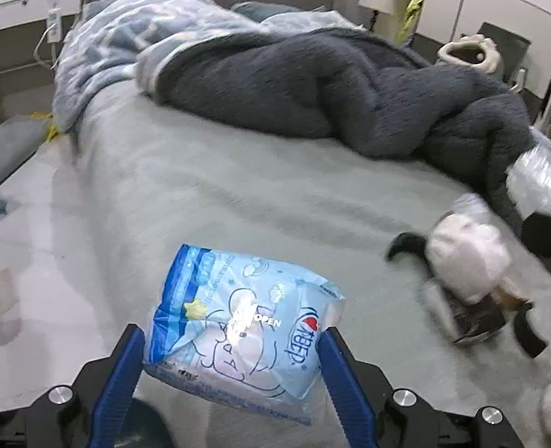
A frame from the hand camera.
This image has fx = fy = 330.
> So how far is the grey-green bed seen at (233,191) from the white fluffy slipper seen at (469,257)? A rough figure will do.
20cm
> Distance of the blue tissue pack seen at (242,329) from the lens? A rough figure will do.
11cm
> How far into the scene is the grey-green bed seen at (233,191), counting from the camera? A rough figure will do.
29cm
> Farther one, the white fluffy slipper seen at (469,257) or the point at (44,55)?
the point at (44,55)
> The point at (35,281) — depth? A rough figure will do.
63cm
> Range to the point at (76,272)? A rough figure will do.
69cm
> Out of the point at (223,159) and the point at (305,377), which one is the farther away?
the point at (223,159)
